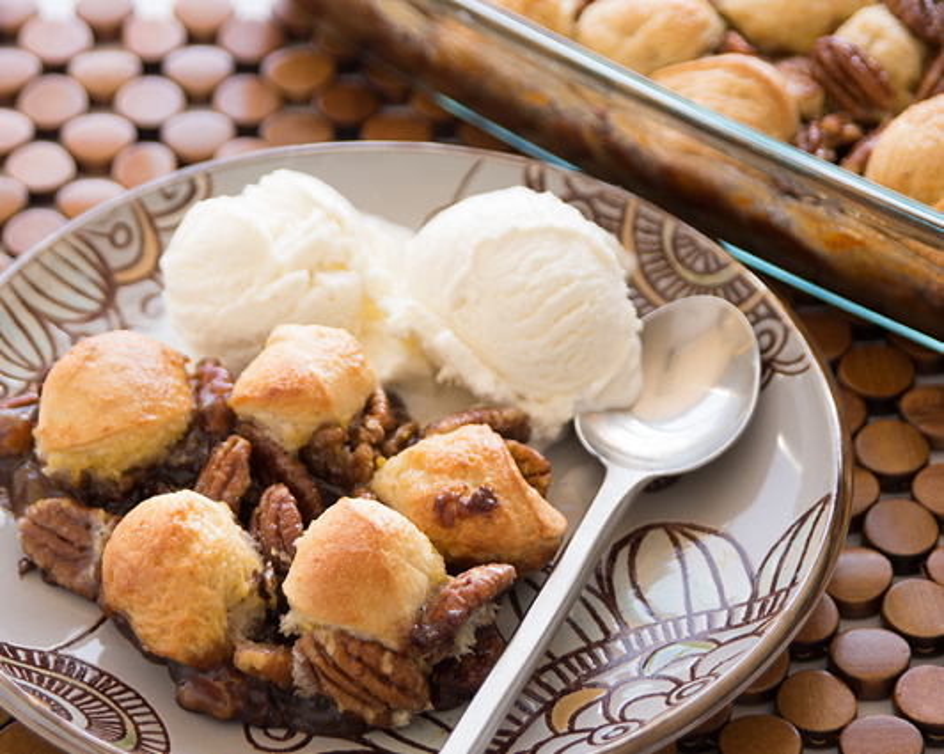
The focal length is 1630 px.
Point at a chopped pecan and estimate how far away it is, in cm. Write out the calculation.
Pixel: (362, 676)
Opposite edges: (295, 644), (430, 708)
Apparent span = sqrt((430 - 295)**2 + (708 - 644)**2) = 149 px
Physical span ~ 3.0 cm
Distance = focal length * physical span / apparent span = 1630 * 3.0 / 149 = 32.8 cm
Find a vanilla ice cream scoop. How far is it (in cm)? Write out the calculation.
Pixel: (277, 268)
Opposite edges: (164, 274), (394, 254)
Apparent span = sqrt((394 - 164)**2 + (274 - 254)**2) = 231 px
Physical span ~ 5.6 cm
Distance = focal length * physical span / apparent span = 1630 * 5.6 / 231 = 39.5 cm
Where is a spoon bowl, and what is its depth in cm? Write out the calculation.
Pixel: (682, 391)
Opposite edges: (625, 465), (740, 313)
Apparent span = sqrt((740 - 625)**2 + (465 - 313)**2) = 191 px
Physical span ~ 4.6 cm
Distance = focal length * physical span / apparent span = 1630 * 4.6 / 191 = 39.3 cm
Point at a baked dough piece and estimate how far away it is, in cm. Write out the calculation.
Pixel: (472, 501)
Opposite edges: (394, 456), (556, 549)
Apparent span = sqrt((556 - 394)**2 + (549 - 456)**2) = 187 px
Physical span ~ 4.0 cm
Distance = focal length * physical span / apparent span = 1630 * 4.0 / 187 = 34.9 cm
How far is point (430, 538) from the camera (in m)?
0.347
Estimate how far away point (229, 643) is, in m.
0.334
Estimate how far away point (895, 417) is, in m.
0.402
